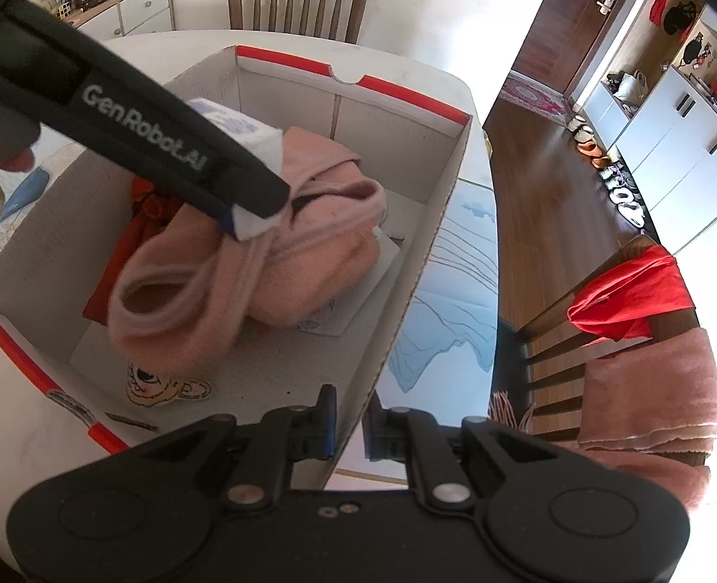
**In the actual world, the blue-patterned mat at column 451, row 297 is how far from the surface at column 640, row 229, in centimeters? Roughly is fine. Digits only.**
216

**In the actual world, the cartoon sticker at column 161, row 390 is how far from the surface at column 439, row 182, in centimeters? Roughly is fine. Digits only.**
26

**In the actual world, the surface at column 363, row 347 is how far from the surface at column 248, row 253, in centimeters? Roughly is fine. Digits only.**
12

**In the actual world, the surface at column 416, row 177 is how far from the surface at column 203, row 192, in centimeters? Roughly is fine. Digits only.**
24

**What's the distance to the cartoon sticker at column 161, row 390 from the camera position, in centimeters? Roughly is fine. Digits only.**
19

